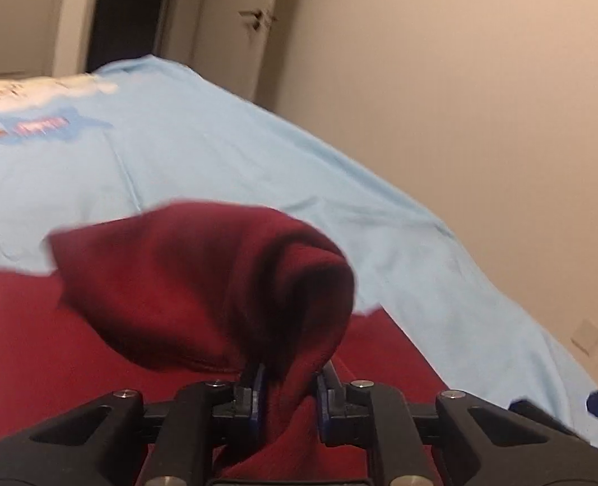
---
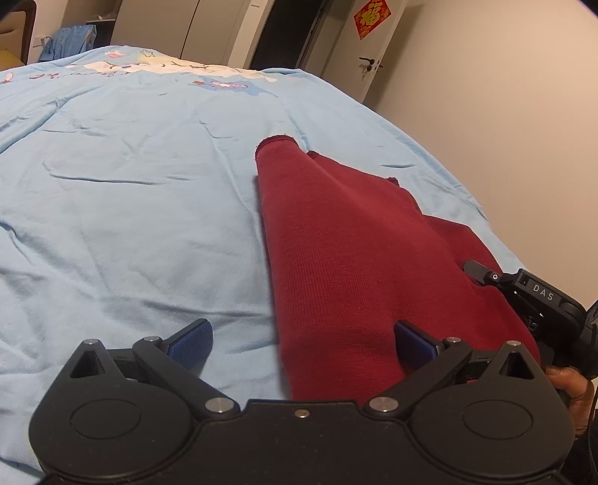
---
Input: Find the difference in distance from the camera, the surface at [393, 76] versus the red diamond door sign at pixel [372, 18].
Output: About 0.37 meters.
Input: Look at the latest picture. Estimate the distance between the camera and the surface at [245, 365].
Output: 0.14 meters.
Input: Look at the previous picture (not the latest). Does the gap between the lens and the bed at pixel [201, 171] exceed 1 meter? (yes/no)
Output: no
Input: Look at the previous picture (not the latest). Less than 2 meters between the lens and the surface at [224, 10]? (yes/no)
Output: no
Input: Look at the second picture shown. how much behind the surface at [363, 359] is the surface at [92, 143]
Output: About 0.13 meters further away.
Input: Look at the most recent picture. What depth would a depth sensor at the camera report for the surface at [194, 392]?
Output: The surface at [194, 392] sits about 0.06 meters away.
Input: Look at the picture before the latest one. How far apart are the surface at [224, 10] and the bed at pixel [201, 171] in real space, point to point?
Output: Approximately 2.31 meters.
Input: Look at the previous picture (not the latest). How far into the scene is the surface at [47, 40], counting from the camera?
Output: I'd say 2.19 meters.
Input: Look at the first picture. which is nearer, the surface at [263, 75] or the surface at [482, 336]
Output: It's the surface at [482, 336].
